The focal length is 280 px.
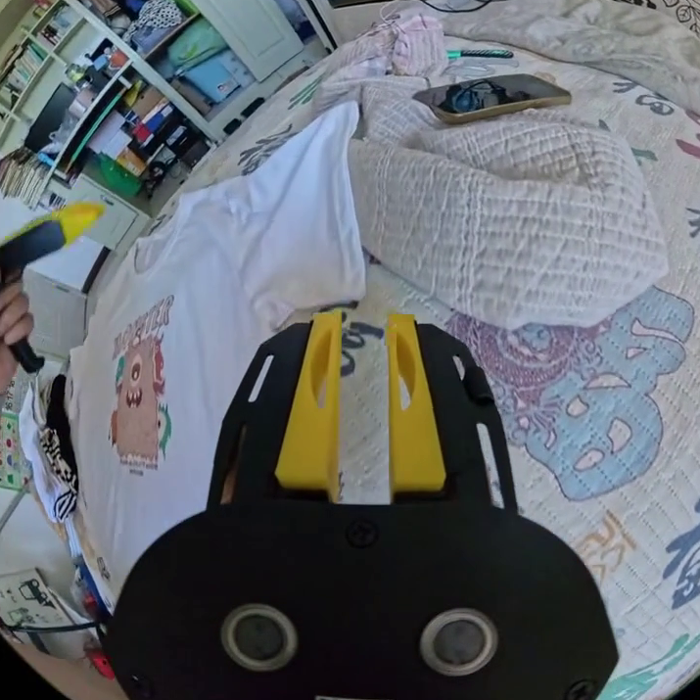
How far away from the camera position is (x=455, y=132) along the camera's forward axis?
5.97 inches

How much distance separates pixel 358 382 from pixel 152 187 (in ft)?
8.524

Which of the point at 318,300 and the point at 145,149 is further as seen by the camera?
the point at 145,149

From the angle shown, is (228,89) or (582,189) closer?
(582,189)

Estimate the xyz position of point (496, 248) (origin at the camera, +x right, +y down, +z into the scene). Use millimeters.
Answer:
(82, -55, 133)

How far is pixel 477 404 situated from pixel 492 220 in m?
0.111

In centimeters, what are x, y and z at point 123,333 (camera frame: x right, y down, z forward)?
(-39.4, -1.8, 38.9)

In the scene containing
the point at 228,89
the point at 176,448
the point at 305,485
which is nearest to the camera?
the point at 305,485

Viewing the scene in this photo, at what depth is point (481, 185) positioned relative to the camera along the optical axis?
0.414ft

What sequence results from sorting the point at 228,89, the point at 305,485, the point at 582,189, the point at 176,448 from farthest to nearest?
the point at 228,89
the point at 176,448
the point at 582,189
the point at 305,485

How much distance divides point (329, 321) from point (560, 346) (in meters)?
0.150

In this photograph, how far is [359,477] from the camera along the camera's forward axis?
0.182 m

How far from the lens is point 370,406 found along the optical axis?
190mm

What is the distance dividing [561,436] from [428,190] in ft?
0.570

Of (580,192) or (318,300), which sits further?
(318,300)

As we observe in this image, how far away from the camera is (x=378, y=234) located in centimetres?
18.8

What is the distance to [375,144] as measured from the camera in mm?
173

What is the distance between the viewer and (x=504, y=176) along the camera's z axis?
0.142 metres

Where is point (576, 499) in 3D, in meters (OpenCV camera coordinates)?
(0.136, 0.097, 0.122)

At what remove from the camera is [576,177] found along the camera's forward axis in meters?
0.107

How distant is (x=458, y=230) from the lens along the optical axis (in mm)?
145

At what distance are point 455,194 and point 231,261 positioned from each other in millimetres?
248

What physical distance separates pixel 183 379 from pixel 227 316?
9.2cm
